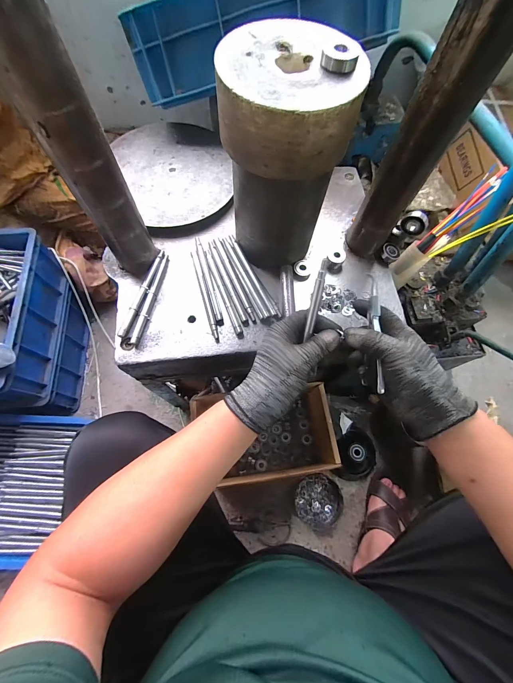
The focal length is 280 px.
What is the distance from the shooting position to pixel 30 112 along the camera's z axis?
250 millimetres

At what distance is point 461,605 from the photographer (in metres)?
0.33

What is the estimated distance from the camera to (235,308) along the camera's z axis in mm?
448

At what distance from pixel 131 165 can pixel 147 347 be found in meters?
0.37

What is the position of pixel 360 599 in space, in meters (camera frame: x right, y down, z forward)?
(0.117, 0.289, 0.316)

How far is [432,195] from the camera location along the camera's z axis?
61.2 cm

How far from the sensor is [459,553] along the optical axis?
13.96 inches

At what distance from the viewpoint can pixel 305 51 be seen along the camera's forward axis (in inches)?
10.93

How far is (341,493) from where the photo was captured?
767mm

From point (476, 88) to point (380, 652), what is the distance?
1.793 feet

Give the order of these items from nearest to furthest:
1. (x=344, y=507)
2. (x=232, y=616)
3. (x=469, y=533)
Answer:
(x=232, y=616) → (x=469, y=533) → (x=344, y=507)

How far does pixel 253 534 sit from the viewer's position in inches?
28.82

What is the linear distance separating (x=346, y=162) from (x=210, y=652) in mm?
950

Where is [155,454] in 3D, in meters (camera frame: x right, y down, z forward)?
(-0.111, 0.124, 0.311)

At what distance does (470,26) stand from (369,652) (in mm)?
564

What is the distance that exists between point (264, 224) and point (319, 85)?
15.9 centimetres

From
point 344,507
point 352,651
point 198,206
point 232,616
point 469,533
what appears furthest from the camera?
point 344,507

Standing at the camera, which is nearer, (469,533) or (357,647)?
(357,647)

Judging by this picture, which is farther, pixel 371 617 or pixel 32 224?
pixel 32 224

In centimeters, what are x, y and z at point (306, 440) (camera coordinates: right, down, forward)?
(13.5, 27.0, 76.8)

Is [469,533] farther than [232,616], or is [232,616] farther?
[469,533]

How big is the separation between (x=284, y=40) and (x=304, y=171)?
126 millimetres

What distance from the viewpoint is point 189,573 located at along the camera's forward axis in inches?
15.00
